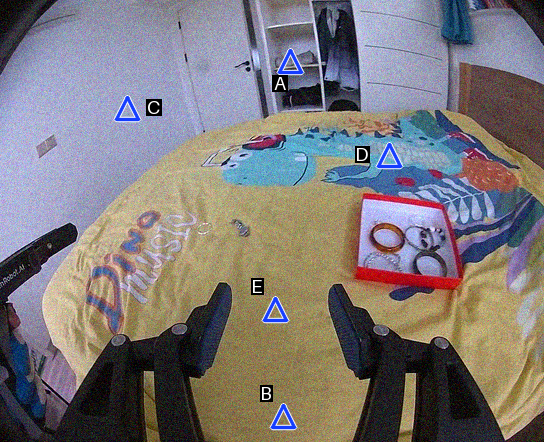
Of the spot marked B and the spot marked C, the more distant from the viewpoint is the spot marked C.
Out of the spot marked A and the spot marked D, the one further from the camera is the spot marked A.
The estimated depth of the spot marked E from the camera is 32.2 centimetres.
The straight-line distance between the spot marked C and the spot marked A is 142.5 centimetres.
